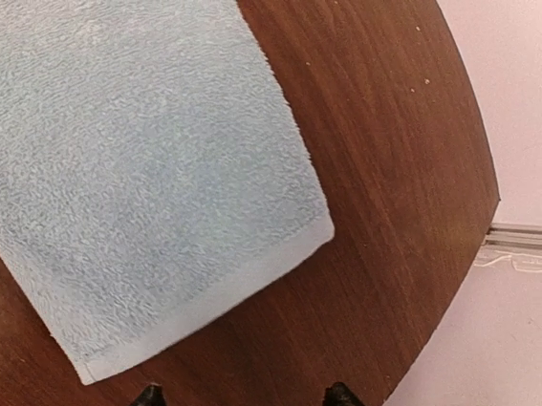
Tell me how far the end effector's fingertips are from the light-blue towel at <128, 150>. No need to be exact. About 0.11 meters.
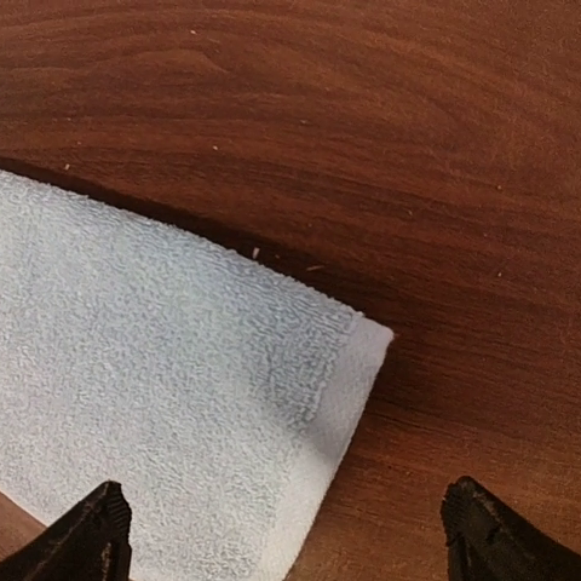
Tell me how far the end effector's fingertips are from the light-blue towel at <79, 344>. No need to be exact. About 0.12 meters.
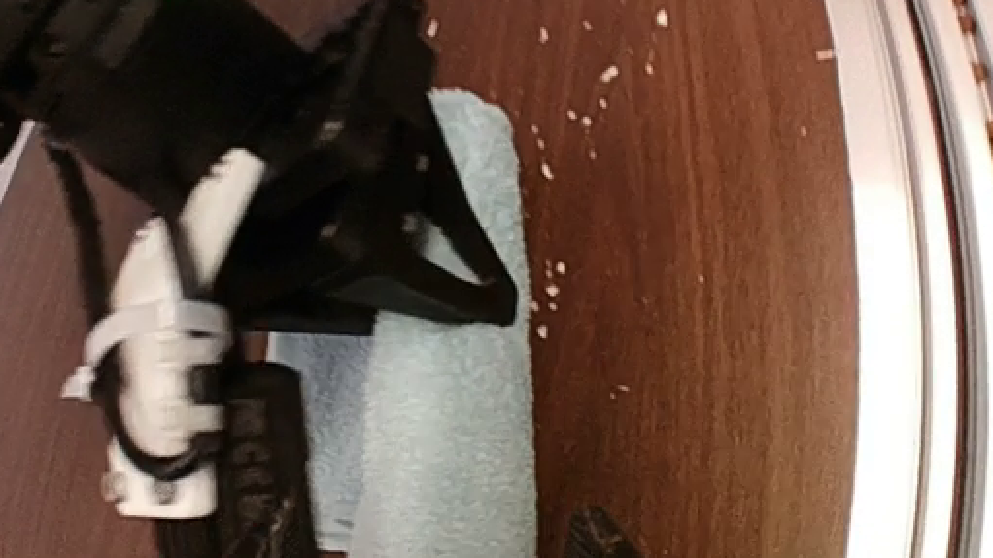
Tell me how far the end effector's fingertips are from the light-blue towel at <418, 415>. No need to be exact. About 0.08 meters.
